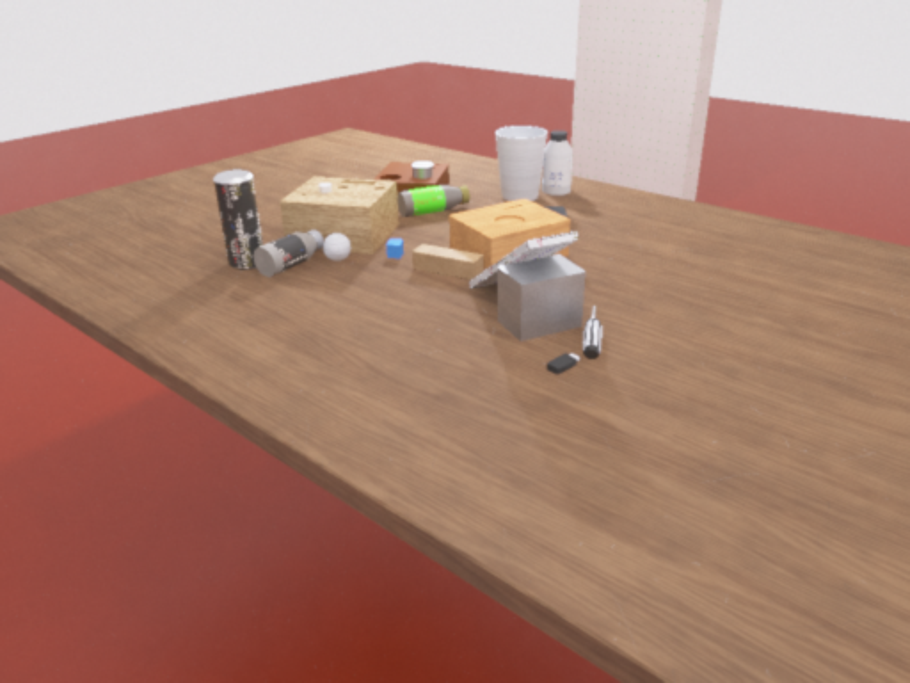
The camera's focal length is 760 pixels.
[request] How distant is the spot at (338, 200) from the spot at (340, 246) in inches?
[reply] Roughly 3.3 inches
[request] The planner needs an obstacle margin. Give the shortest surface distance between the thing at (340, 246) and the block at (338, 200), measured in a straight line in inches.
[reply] Roughly 0.4 inches
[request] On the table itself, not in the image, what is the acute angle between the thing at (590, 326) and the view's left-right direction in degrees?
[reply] Roughly 79 degrees
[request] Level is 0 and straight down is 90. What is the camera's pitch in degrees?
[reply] Roughly 29 degrees
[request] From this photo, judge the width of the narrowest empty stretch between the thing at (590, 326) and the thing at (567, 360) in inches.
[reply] Roughly 0.3 inches
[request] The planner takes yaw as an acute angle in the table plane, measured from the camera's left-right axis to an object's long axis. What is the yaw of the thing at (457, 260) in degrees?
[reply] Roughly 27 degrees
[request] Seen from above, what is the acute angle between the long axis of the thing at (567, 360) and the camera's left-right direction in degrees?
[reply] Roughly 42 degrees
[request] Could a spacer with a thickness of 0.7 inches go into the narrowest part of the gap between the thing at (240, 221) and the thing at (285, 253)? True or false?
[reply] False
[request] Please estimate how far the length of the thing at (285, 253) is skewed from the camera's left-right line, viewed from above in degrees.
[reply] Roughly 55 degrees
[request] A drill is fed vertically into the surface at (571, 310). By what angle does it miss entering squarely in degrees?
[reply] Roughly 90 degrees
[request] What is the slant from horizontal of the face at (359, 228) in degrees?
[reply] Roughly 90 degrees
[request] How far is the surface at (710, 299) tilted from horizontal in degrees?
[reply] Roughly 0 degrees
